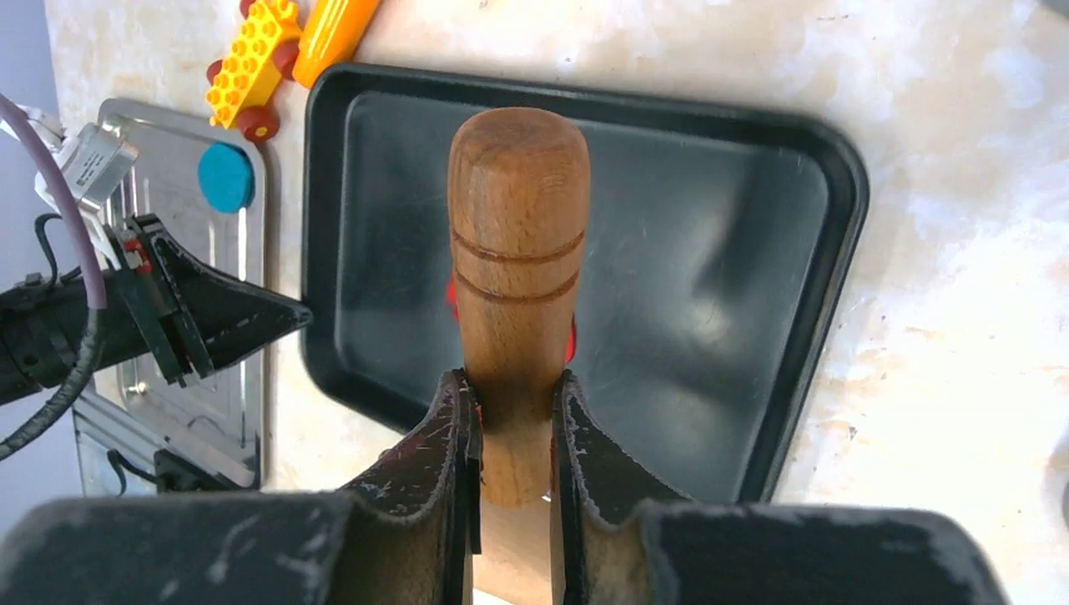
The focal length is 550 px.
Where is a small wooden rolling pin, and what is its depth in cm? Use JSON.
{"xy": [517, 154], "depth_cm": 9.4}
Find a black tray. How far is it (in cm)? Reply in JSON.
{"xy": [733, 185], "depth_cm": 27.2}
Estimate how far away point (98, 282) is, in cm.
28.8
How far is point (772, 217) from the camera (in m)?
0.266
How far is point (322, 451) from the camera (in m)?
0.477
